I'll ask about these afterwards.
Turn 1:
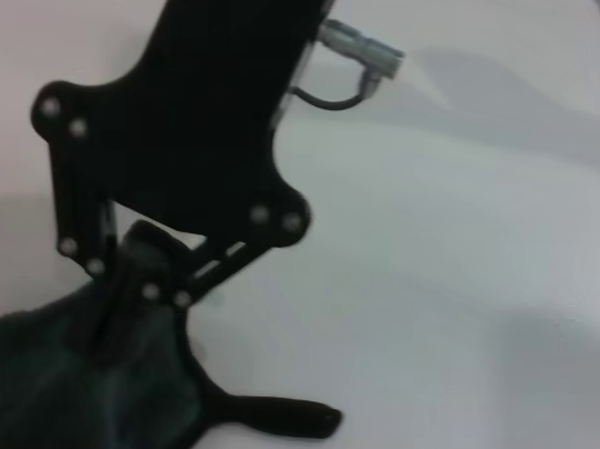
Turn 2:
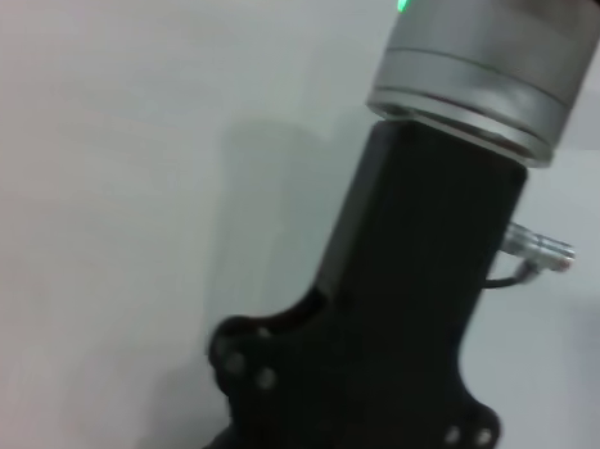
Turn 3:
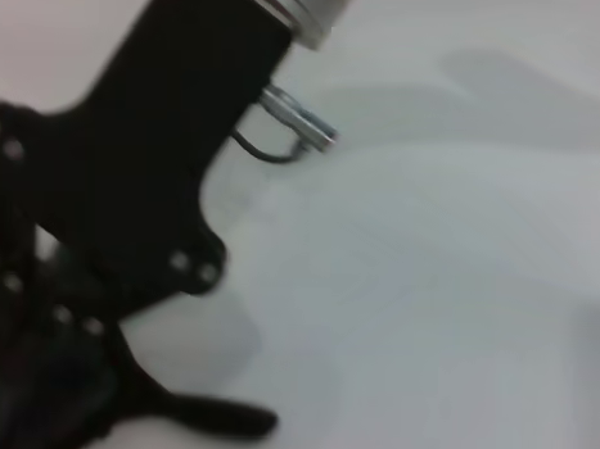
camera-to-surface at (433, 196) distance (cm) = 44.3
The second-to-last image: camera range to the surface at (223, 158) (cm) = 42.9
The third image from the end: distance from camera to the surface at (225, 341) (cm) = 33.0
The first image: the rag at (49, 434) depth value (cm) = 25.9
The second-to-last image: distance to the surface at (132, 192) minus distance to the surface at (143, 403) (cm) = 9.1
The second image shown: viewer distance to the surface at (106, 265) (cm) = 35.2
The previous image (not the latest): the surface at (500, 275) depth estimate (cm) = 40.2
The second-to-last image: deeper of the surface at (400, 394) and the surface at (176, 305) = surface at (176, 305)
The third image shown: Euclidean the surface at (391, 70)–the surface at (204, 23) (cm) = 32.5
